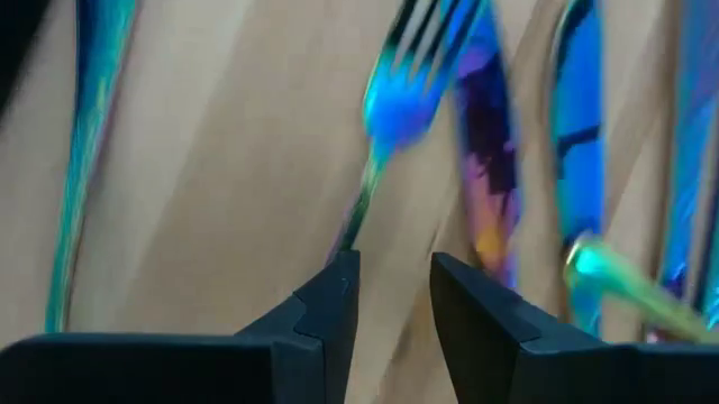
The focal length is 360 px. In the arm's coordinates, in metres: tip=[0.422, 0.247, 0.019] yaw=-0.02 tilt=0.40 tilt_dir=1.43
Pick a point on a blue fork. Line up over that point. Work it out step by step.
Blue fork: pixel (392, 101)
Where the gripper would land: (393, 265)
Error right in the image ≈ 0.000 m
Error up in the image ≈ 0.052 m
Image right, in the arm's axes = (cos(yaw), sin(yaw)) = (cos(-0.02), sin(-0.02)) = (1.000, -0.020)
Image up, in the arm's axes = (-sin(yaw), cos(yaw)) = (0.020, 1.000)
Move = error right × image right + error up × image up = 0.000 × (1.000, -0.020) + 0.052 × (0.020, 1.000) = (0.001, 0.052) m
Goal = tip + move = (0.422, 0.247) + (0.001, 0.052) = (0.423, 0.299) m
Distance to move = √(0.001² + 0.052²) = 0.052 m
Lined up before the move (within 0.02 m)? 0.052 ≥ 0.02, so no
